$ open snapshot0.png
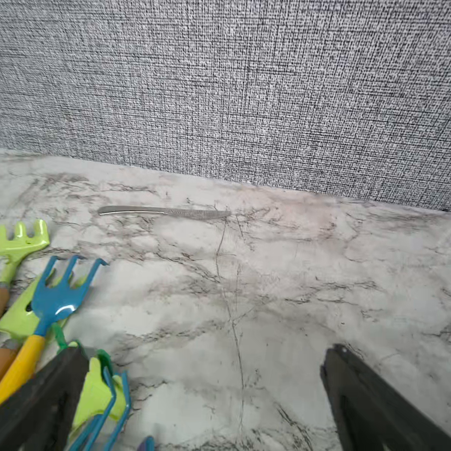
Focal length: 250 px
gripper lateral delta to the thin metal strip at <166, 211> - 70 millimetres to the left
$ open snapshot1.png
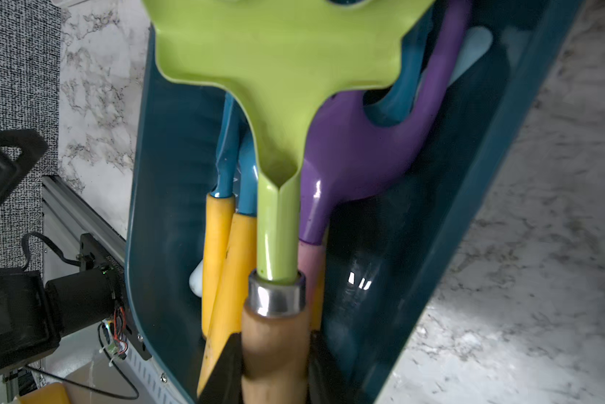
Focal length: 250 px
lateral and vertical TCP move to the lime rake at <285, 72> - 3 millimetres to the right, 89 millimetres up
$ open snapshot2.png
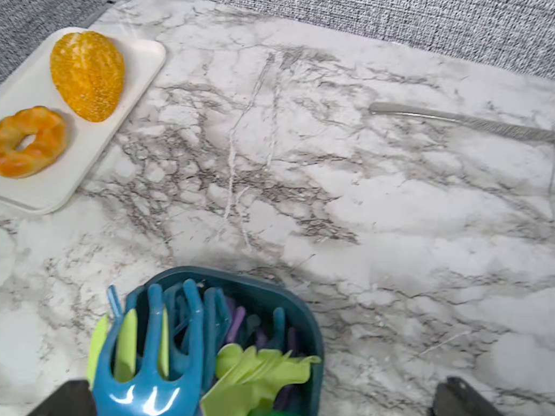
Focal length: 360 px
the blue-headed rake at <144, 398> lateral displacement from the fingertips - 76 millimetres to the left
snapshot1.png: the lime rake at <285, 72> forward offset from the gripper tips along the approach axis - 14 millimetres
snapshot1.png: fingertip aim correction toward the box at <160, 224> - 80 millimetres to the left, 2 millimetres up
